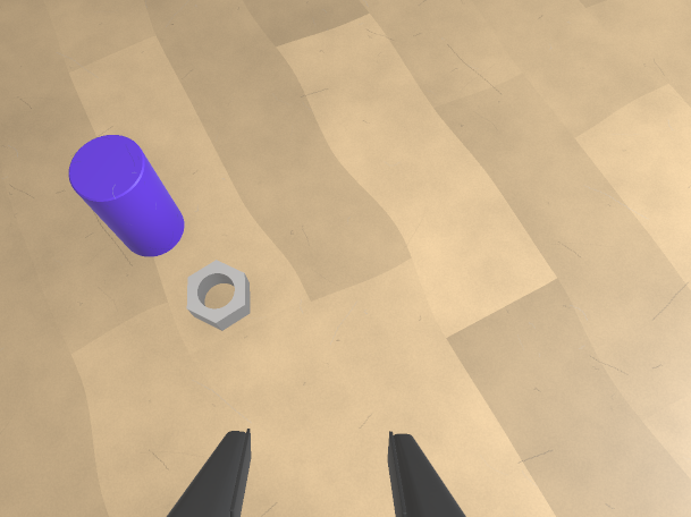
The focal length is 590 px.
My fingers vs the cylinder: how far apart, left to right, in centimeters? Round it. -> left 8
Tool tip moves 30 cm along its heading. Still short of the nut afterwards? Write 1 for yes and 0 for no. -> 0
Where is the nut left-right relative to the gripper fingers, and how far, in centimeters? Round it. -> left 5
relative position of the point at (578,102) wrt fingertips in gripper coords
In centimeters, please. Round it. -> right 13, then up 5, then forward 21
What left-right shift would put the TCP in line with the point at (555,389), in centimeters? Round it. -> right 10
